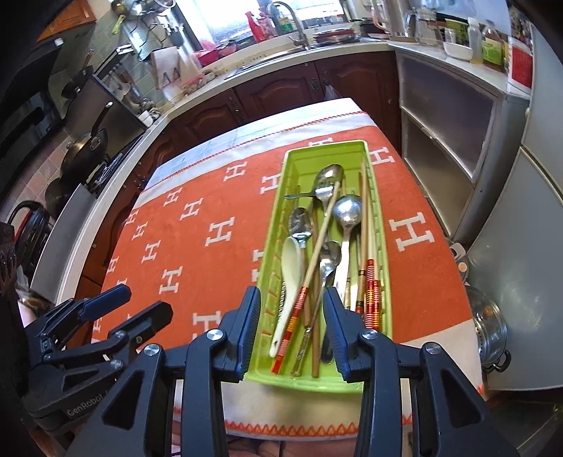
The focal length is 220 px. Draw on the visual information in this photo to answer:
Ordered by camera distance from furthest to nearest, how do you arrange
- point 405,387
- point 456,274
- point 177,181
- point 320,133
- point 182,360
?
point 177,181, point 320,133, point 456,274, point 405,387, point 182,360

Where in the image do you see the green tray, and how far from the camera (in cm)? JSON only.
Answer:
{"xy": [359, 148], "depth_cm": 29.9}

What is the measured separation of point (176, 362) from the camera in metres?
0.065

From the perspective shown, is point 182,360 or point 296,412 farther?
point 296,412

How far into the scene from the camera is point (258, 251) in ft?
0.960

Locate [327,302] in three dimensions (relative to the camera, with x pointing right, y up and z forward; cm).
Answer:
(1.9, -3.2, 10.6)

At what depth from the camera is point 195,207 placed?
15.85 inches

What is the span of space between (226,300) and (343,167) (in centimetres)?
26.5

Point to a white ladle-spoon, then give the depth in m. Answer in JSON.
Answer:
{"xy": [292, 267], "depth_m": 0.243}

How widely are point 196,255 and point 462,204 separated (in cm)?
88.5

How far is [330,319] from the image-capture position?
9.6 cm

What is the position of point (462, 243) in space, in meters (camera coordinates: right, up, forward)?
(0.771, -0.014, 0.737)

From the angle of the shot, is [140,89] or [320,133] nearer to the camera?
[320,133]

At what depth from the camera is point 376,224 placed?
218mm

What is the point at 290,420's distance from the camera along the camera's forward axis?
162 mm

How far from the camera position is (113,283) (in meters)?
0.371

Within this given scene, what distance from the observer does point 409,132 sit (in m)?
0.897

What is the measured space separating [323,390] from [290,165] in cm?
30.7

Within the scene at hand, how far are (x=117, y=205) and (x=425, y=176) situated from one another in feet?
4.287
